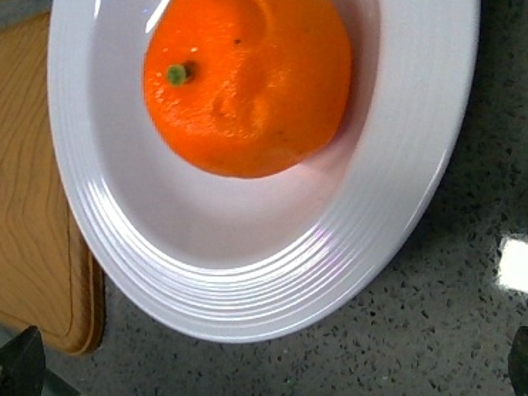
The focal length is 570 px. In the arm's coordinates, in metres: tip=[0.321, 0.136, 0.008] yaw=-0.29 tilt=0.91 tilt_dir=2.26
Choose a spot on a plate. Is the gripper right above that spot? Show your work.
Plate: pixel (389, 208)
Going straight down, the gripper lands at: (501, 274)
Gap right in the image ≈ -0.021 m
Gap up in the image ≈ 0.021 m
Image right, in the arm's axes = (cos(yaw), sin(yaw)) = (cos(-0.29), sin(-0.29)) = (0.958, -0.286)
Image up, in the arm's axes = (-sin(yaw), cos(yaw)) = (0.286, 0.958)
Move = gap right · image right + gap up · image up = -0.021 · (0.958, -0.286) + 0.021 · (0.286, 0.958) = (-0.014, 0.026) m
Goal = tip + move = (0.321, 0.136) + (-0.014, 0.026) = (0.307, 0.162) m
Length of the move = √((-0.014)² + 0.026²) = 0.030 m
Lined up (within 0.02 m)? 0.030 ≥ 0.02, so no
